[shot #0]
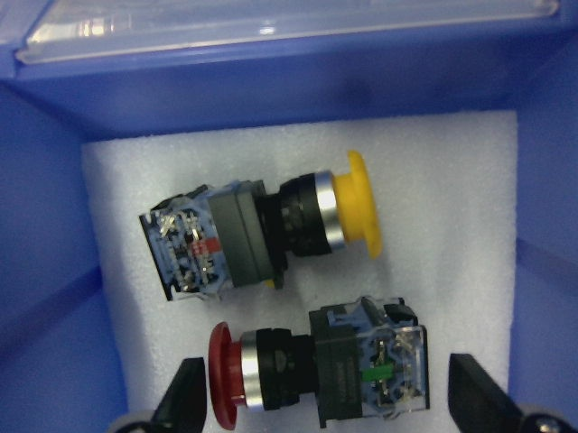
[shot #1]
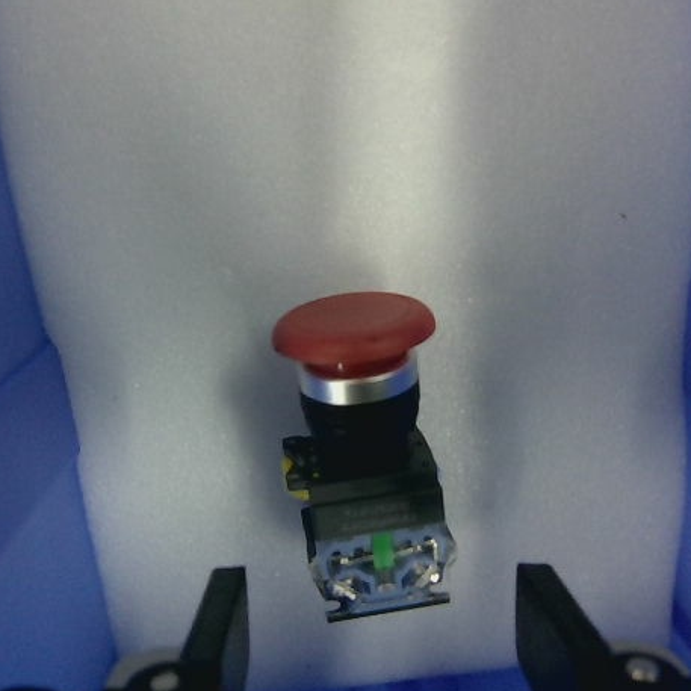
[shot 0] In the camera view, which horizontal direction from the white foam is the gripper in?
left

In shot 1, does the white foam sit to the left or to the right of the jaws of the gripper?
left

